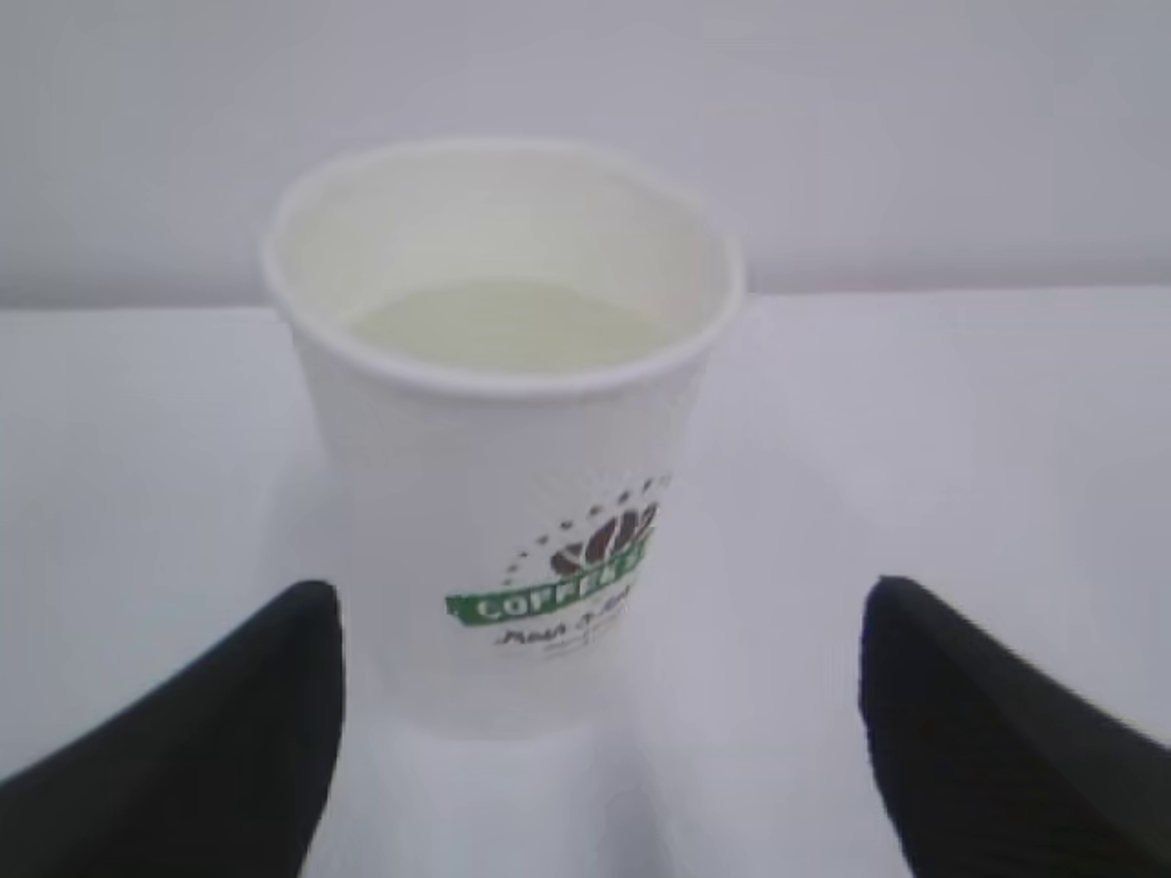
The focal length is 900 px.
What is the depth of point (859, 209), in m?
0.395
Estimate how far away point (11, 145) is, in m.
0.322
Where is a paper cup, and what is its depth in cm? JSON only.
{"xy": [505, 492], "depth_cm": 14.8}
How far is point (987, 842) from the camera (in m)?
0.087
